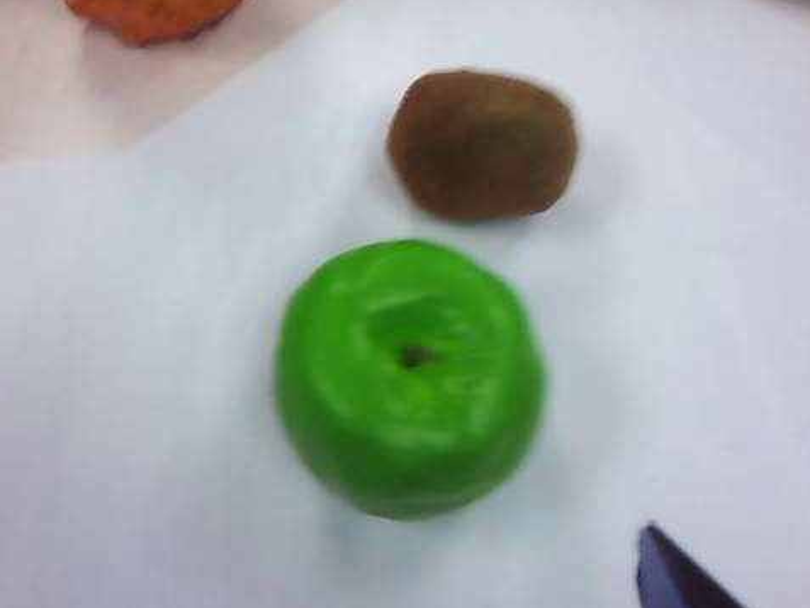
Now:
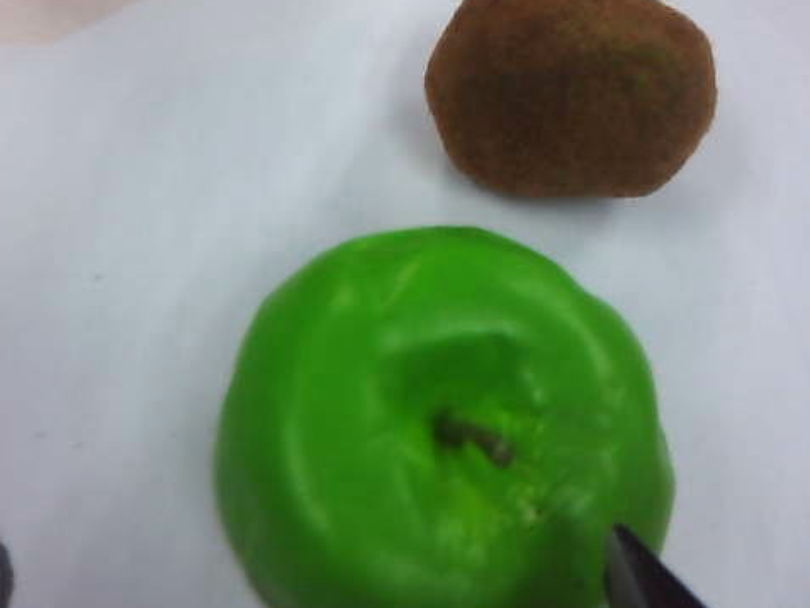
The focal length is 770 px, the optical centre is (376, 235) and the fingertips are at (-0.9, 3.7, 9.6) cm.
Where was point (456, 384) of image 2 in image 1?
[410, 328]
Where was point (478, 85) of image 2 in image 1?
[418, 150]
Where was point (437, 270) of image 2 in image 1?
[392, 264]
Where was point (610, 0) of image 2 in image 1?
[496, 89]
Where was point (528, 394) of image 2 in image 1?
[450, 328]
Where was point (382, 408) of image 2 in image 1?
[367, 343]
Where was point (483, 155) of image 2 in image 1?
[430, 195]
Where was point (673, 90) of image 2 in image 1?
[543, 142]
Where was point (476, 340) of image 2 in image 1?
[418, 302]
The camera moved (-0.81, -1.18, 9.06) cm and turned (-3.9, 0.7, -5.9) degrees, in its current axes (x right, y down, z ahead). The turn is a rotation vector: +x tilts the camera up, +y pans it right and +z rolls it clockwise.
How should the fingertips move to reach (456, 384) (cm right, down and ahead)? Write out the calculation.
Match in image 1: (410, 328)
Lens distortion: small
Corrected for the turn = (410, 328) rotated by (3.9, -0.7, 5.9) degrees = (393, 278)
Disparity in y = 278 − 384 = -106 px
Pixels from centre = 278 − 235 = 43 px
Depth = (focal length × move down − pixels from centre × move ahead) / disparity = (770 × (-1.18) − 43 × 9.06) / (-106) = (-908.6 − 389.58) / (-106) = -1298.18 / (-106) = 12.2 cm
Right of the camera = (x − centre x) × depth / focal length = (456 − 376) × 12.2 / 770 = 1.3 cm
Down from the camera = (y − centre y) × depth / focal length = (384 − 235) × 12.2 / 770 = 2.4 cm
Offset = (right, down, depth) − fingertips = (1.3, 2.4, 12.2) − (-0.9, 3.7, 9.6) = (2.2, -1.3, 2.6) cm
Would the fingertips close on that exact spot? no
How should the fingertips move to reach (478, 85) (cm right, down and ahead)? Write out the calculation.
Match in image 1: (418, 150)
Lens distortion: small
Corrected for the turn = (418, 150) rotated by (3.9, -0.7, 5.9) degrees = (420, 101)
Disparity in x = 420 − 478 = -58 px
Pixels from centre = 420 − 376 = 44 px
Depth = (focal length × move right − pixels from centre × move ahead) / disparity = (770 × (-0.81) − 44 × 9.06) / (-58) = (-623.7 − 398.64) / (-58) = -1022.34 / (-58) = 17.6 cm
Right of the camera = (x − centre x) × depth / focal length = (478 − 376) × 17.6 / 770 = 2.3 cm
Down from the camera = (y − centre y) × depth / focal length = (85 − 235) × 17.6 / 770 = -3.4 cm
Offset = (right, down, depth) − fingertips = (2.3, -3.4, 17.6) − (-0.9, 3.7, 9.6) = (3.2, -7.1, 8.0) cm
Would the fingertips close on that exact spot? no
